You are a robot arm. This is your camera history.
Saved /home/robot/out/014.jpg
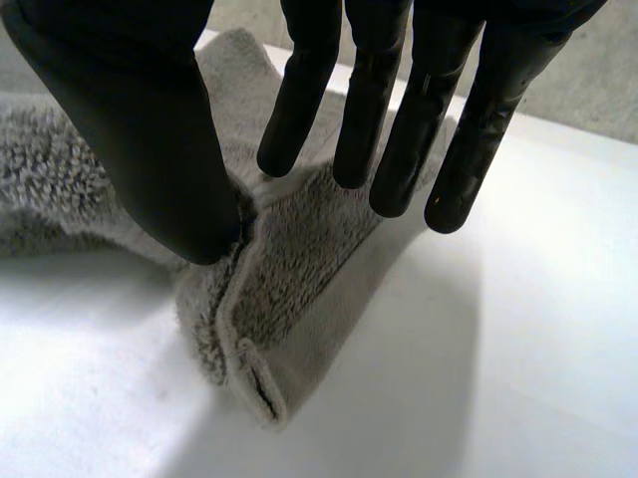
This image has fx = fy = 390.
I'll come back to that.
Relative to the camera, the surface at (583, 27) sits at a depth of 499 mm.
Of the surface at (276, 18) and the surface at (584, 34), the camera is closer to the surface at (584, 34).
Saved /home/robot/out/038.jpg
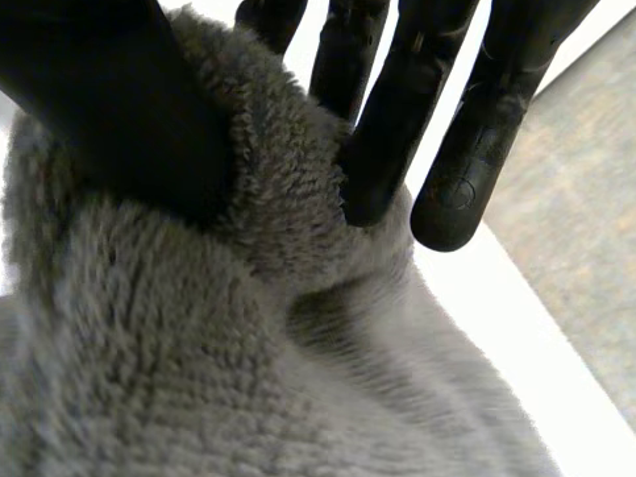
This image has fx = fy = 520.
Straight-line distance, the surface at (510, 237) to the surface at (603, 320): 175 mm.
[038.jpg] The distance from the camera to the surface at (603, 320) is 642 mm.
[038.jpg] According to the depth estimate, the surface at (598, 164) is 718 mm from the camera.
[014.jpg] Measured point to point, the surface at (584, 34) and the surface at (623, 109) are 114 mm apart.
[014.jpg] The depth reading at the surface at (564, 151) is 449 mm.
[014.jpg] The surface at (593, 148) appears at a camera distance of 478 mm.
